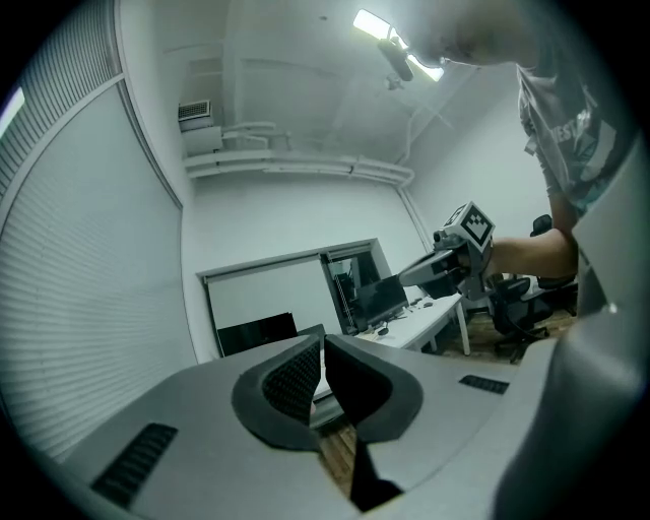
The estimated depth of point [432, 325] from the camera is 1.065 meters.
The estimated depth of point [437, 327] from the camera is 1.789 meters.
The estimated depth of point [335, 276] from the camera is 1.907 meters.
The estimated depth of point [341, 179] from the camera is 2.287 meters.
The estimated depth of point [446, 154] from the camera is 1.893 meters.
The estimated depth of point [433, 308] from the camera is 1.339 meters.
